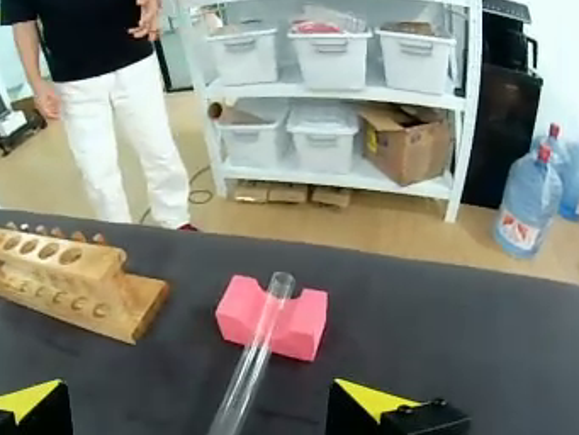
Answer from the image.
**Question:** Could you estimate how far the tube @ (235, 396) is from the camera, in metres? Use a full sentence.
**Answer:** Along the camera's viewing axis, the tube @ (235, 396) is 0.236 m out.

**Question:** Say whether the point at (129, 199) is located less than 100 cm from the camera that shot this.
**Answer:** no

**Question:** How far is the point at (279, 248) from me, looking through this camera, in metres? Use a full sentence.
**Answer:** The point at (279, 248) lies at roughly 0.370 m from the camera.

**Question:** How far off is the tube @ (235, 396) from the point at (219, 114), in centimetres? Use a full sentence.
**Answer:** The distance of the point at (219, 114) from the tube @ (235, 396) is about 141.3 cm.

